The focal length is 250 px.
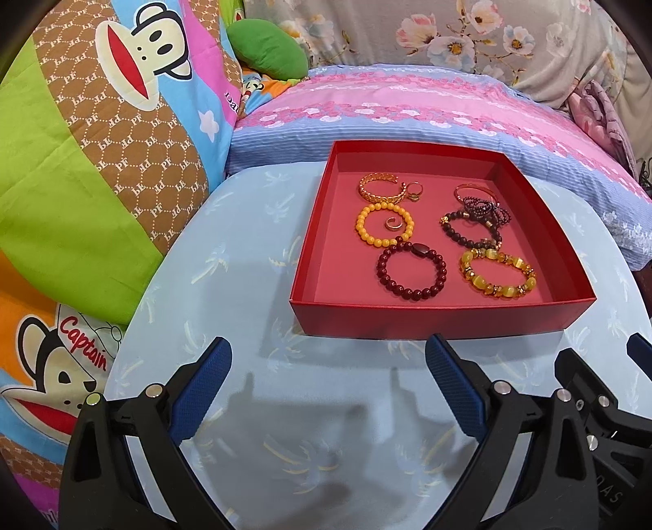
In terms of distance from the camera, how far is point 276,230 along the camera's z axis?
0.881 ft

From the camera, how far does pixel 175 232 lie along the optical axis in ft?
0.957

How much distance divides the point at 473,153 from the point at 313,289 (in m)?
0.277

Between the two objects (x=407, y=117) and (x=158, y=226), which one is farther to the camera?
(x=407, y=117)

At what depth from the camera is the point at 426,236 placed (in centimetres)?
23.7

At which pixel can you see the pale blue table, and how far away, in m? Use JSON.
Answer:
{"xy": [228, 261], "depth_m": 0.247}

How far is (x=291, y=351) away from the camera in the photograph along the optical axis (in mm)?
179

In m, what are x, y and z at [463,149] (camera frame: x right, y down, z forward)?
(0.182, -0.152, 0.270)

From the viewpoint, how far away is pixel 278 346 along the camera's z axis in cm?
18.2

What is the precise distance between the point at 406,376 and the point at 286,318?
0.339ft

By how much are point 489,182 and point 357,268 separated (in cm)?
24.9

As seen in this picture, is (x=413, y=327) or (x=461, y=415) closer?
(x=461, y=415)

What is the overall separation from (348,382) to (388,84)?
2.490 ft

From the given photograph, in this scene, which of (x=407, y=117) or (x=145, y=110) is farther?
(x=407, y=117)

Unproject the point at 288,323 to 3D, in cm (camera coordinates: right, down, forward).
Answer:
(-3.0, 4.7, 19.5)

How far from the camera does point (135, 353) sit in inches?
7.16

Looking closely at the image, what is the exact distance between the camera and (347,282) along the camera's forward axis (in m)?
0.213

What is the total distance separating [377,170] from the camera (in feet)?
1.041
